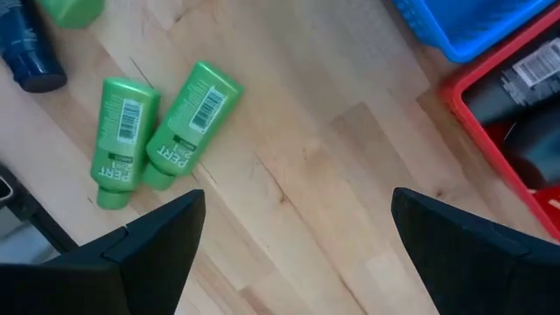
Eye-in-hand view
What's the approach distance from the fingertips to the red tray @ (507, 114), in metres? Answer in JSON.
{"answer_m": 0.079}
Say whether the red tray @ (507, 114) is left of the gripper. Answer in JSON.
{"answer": false}
